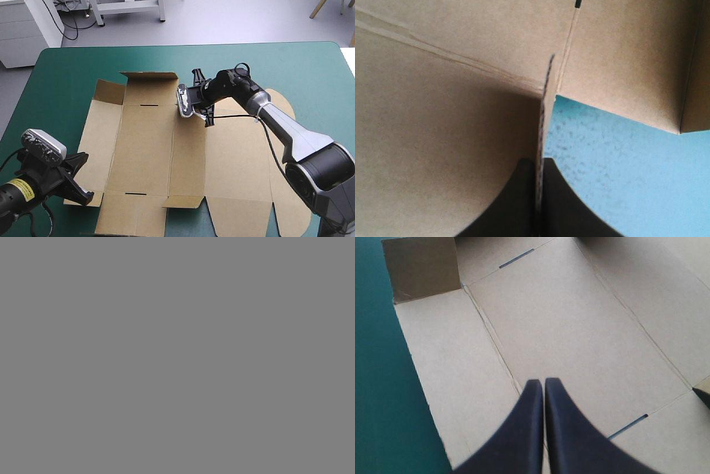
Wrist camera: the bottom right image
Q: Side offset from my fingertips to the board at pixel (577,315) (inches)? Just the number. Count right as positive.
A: 2.2
